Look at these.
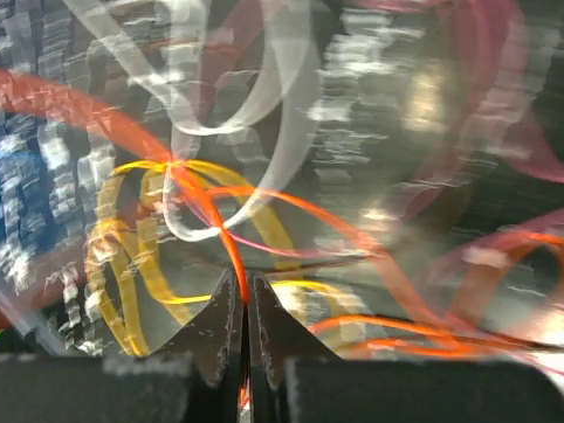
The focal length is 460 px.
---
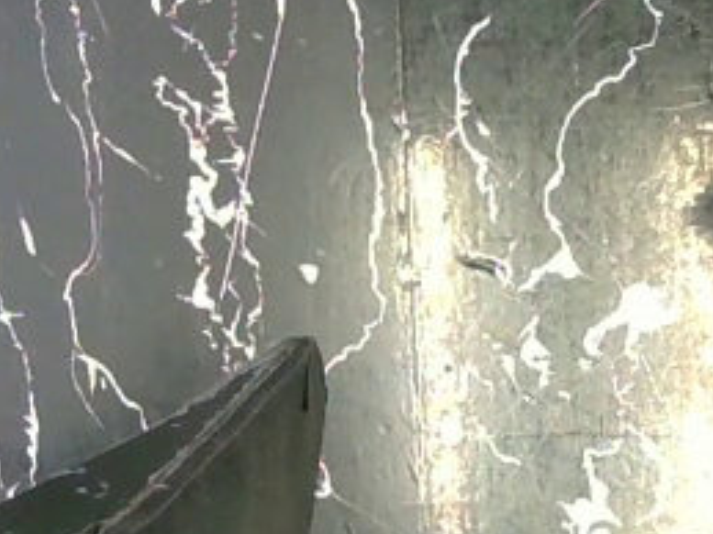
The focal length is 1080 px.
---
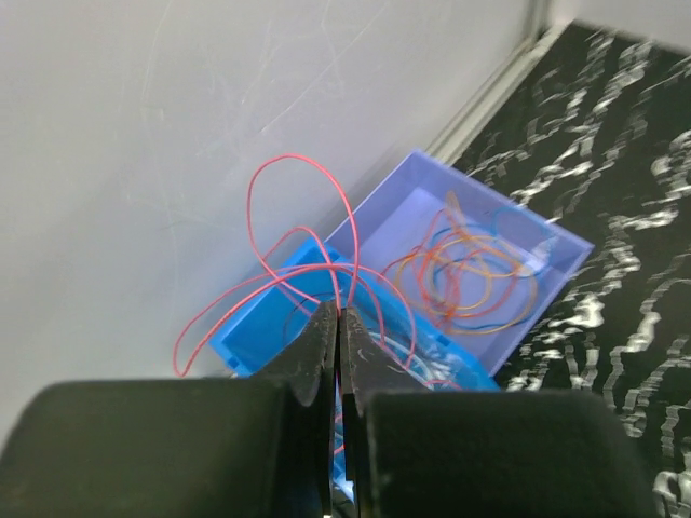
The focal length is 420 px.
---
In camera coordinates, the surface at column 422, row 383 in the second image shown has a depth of 0.238 m.
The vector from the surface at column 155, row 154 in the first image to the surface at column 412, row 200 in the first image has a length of 0.144 m.
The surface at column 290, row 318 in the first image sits 0.101 m from the camera.
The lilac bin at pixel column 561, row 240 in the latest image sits 0.425 m from the camera.
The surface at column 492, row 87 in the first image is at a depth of 0.141 m.
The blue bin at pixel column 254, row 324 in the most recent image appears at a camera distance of 0.429 m.
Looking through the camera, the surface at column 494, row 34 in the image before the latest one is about 0.209 m away.
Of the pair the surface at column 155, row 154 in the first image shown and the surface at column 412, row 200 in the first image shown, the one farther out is the surface at column 155, row 154 in the first image shown.
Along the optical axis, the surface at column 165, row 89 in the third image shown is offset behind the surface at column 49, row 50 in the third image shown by 0.058 m.
